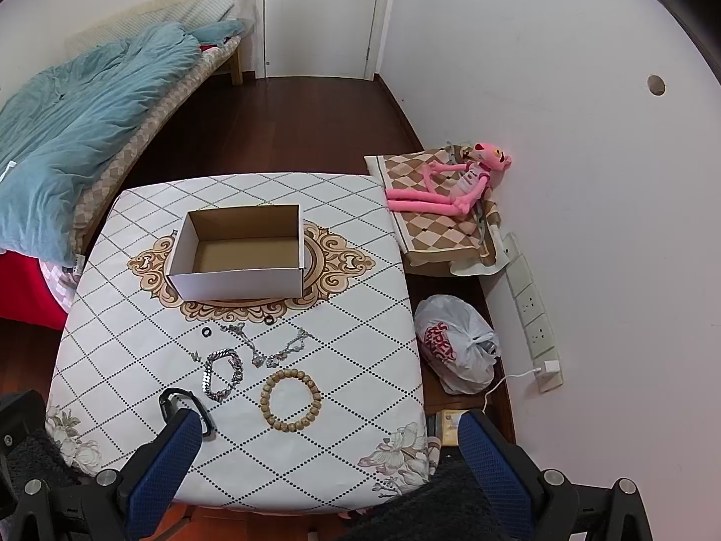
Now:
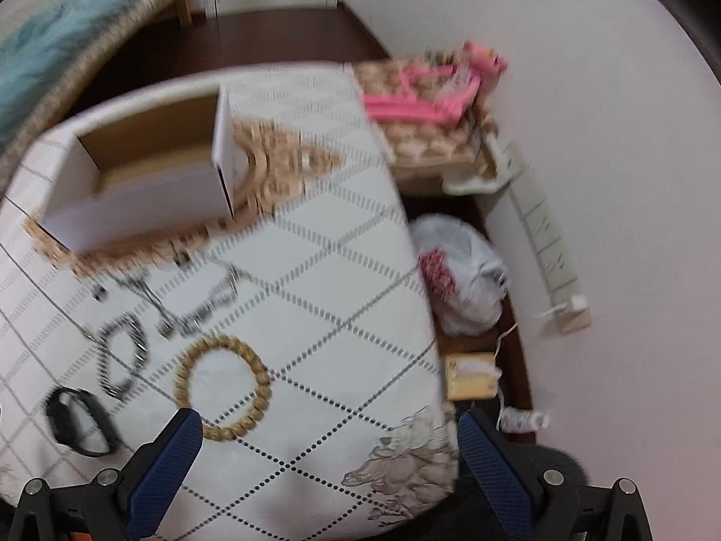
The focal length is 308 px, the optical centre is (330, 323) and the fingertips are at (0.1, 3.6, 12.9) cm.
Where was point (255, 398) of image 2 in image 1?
[311, 408]
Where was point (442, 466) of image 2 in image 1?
[421, 461]
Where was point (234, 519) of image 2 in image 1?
[287, 482]
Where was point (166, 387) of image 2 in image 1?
[254, 397]
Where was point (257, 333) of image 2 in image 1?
[314, 370]
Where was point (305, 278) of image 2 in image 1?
[346, 340]
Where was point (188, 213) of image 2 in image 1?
[276, 292]
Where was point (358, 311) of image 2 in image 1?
[376, 363]
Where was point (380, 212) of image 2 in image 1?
[395, 301]
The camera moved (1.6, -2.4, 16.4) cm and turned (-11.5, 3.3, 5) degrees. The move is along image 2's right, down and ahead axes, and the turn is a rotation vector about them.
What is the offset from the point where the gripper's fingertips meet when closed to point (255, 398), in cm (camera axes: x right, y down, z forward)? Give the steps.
Match in image 1: (311, 408)
Lens distortion: small
Without the rotation = (311, 408) rotated by (11.5, -3.3, -5) degrees = (299, 346)
Parallax in y = 346 - 398 = -52 px
Pixels from centre = 346 - 323 = 23 px
Depth = (focal length * move down - pixels from centre * move ahead) / parallax = (308 * (-2.4) - 23 * 16.4) / (-52) = (-739.2 - 377.2) / (-52) = -1116.4 / (-52) = 21.5 cm
Right of the camera ~ -5.4 cm
Down from the camera ~ 5.5 cm
Offset = (right, down, depth) - fingertips = (-5.4, 5.5, 21.5) - (0.1, 3.6, 12.9) = (-5.5, 1.9, 8.6) cm
Between the fingers? no
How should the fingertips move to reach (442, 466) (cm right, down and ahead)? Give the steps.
Match in image 1: (421, 461)
Lens distortion: large, but it mostly cancels out here
Without the rotation = (421, 461) rotated by (11.5, -3.3, -5) degrees = (405, 384)
Parallax in y = 384 - 466 = -82 px
Pixels from centre = 384 - 323 = 61 px
Depth = (focal length * move down - pixels from centre * move ahead) / parallax = (308 * (-2.4) - 61 * 16.4) / (-82) = (-739.2 - 1000.4) / (-82) = -1739.6 / (-82) = 21.2 cm
Right of the camera ~ 8.9 cm
Down from the camera ~ 11.2 cm
Offset = (right, down, depth) - fingertips = (8.9, 11.2, 21.2) - (0.1, 3.6, 12.9) = (8.8, 7.6, 8.3) cm
Between the fingers? no
